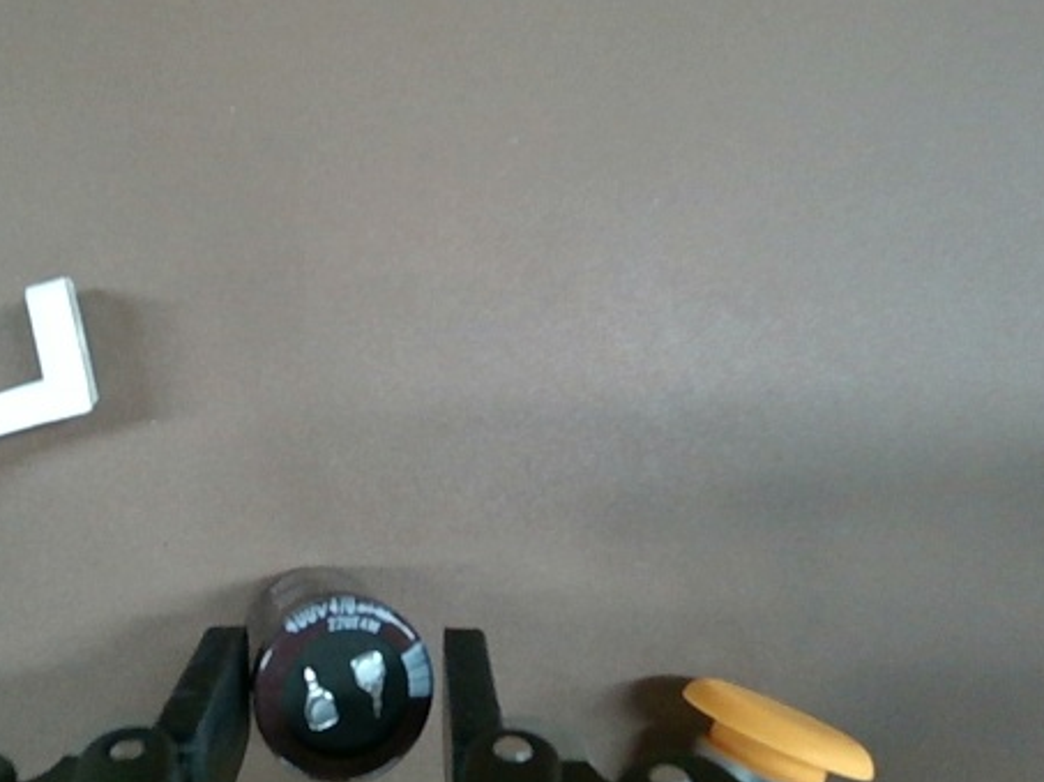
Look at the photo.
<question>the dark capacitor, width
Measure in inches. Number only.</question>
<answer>1.2</answer>
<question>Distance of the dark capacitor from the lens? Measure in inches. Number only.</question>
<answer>5.5</answer>
